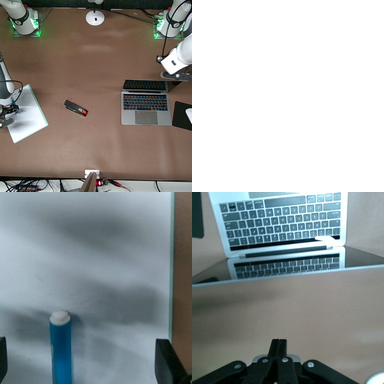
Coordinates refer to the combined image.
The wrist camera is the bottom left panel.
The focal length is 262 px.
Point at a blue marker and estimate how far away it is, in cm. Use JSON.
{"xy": [60, 361], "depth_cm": 19.4}
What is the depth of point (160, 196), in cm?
17.8
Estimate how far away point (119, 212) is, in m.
0.181
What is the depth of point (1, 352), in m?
0.142
